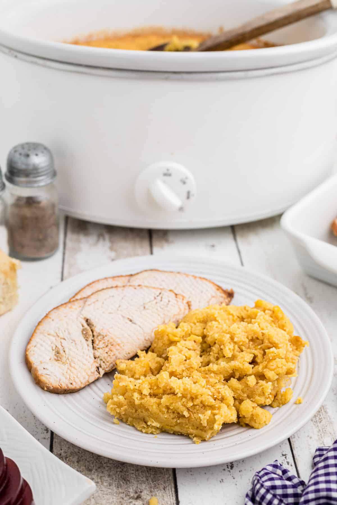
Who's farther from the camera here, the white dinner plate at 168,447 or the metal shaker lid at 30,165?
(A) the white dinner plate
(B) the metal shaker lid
(B) the metal shaker lid
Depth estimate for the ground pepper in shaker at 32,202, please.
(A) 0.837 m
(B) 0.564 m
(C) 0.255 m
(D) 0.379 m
(A) 0.837 m
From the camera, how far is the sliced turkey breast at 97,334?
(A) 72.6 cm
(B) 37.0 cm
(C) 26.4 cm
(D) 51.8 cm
(A) 72.6 cm
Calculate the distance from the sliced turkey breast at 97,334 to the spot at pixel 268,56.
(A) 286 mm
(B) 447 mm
(A) 286 mm
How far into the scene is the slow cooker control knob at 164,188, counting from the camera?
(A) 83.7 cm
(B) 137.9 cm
(A) 83.7 cm
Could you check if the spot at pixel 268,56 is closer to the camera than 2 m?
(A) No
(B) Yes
(B) Yes
